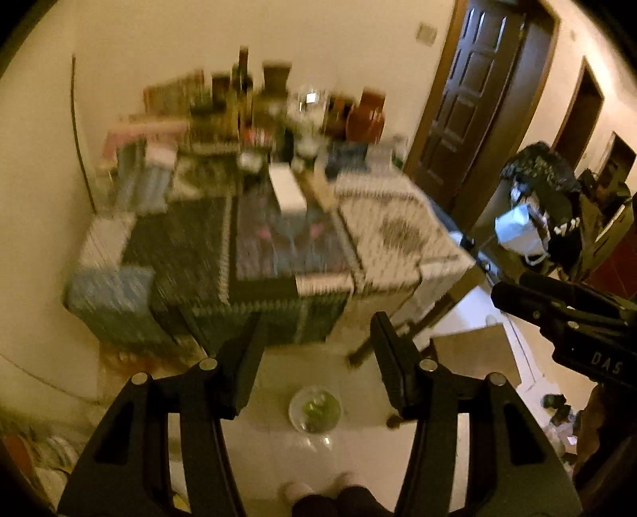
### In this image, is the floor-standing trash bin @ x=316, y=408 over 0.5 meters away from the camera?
yes

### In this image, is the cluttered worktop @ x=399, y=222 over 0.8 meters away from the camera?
no

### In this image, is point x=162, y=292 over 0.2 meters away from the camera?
yes

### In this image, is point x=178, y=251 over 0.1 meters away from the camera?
yes

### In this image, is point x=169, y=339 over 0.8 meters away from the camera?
no

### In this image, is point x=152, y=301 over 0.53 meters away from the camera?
no

